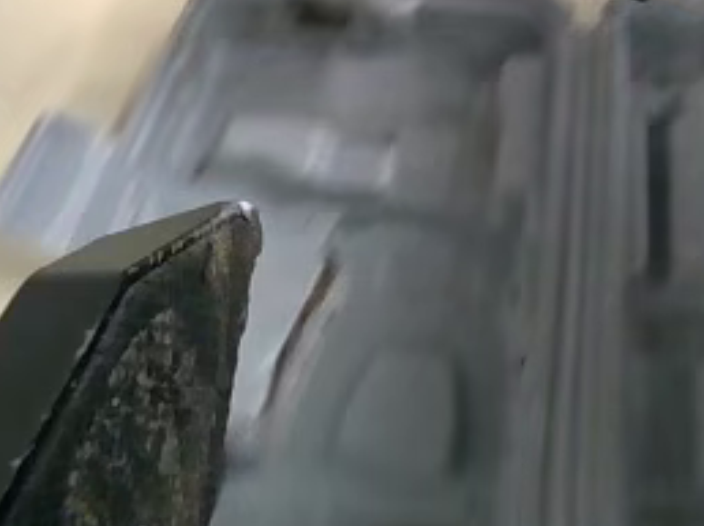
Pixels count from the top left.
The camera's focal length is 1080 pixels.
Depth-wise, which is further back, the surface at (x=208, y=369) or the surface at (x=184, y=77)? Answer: the surface at (x=184, y=77)
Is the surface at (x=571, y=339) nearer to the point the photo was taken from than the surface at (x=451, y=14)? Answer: yes
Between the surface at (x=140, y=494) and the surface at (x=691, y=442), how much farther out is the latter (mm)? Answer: 152 millimeters
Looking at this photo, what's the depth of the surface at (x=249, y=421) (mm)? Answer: 246 millimeters
